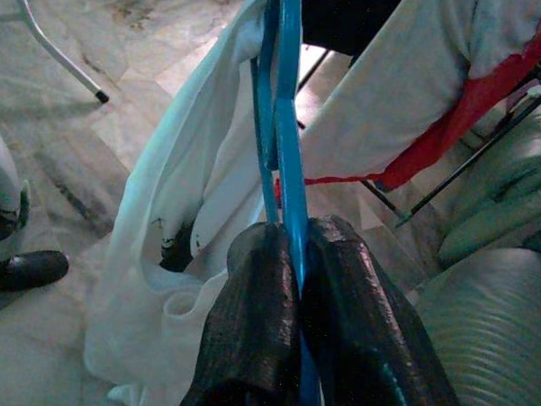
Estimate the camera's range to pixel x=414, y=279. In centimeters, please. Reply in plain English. Pixel x=414, y=279 lies at roughly 103.4 cm from the camera.
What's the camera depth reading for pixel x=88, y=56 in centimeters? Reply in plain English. Along the camera's viewing axis, pixel x=88, y=56 is 98.8 cm out.
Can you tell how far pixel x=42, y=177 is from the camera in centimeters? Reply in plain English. From the viewpoint of this photo, pixel x=42, y=177 is 77.4 cm away.
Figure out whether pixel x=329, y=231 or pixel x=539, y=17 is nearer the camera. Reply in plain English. Of pixel x=539, y=17 and pixel x=329, y=231, the lower depth value goes to pixel x=329, y=231.
